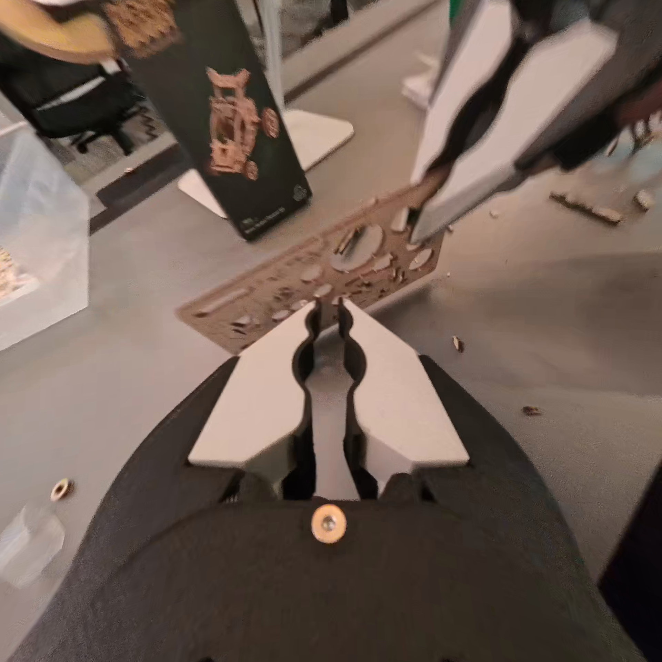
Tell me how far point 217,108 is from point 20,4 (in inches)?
4.97

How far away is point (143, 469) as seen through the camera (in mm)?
61

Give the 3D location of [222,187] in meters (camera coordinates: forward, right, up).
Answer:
(0.261, -0.102, 0.135)

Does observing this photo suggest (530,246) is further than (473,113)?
Yes

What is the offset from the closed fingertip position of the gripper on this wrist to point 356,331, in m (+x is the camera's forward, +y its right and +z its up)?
(-0.045, 0.010, -0.016)

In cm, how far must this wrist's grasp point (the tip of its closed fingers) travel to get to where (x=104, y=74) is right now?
233.0

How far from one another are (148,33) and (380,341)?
0.890ft

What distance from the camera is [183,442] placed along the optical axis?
0.220ft

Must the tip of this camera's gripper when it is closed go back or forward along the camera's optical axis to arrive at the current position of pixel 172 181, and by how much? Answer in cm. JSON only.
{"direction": "forward", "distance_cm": 26.7}

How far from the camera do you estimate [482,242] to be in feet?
0.788

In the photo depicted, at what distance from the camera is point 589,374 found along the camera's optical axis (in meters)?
0.171

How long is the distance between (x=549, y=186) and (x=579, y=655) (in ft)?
1.082

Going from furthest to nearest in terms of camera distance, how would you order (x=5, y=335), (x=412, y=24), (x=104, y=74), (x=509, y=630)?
(x=104, y=74) > (x=412, y=24) > (x=5, y=335) > (x=509, y=630)

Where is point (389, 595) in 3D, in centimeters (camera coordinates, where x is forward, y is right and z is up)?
(4.1, 0.9, -3.9)

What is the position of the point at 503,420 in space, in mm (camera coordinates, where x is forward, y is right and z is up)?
(169, 105, -54)

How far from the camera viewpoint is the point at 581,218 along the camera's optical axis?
232mm

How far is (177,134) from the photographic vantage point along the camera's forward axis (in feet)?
0.747

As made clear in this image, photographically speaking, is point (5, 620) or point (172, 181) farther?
point (172, 181)

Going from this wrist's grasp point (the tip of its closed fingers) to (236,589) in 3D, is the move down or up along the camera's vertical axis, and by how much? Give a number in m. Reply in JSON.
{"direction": "down", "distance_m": 0.055}

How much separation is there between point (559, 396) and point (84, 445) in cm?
33.8

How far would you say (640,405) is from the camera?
0.518 feet

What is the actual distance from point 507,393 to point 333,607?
17.5cm

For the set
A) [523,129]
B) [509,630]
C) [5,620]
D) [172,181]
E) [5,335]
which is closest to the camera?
[509,630]

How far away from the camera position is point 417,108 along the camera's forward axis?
379 millimetres

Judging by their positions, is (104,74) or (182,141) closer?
(182,141)

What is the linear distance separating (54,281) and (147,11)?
23.7 cm

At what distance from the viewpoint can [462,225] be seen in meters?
0.255
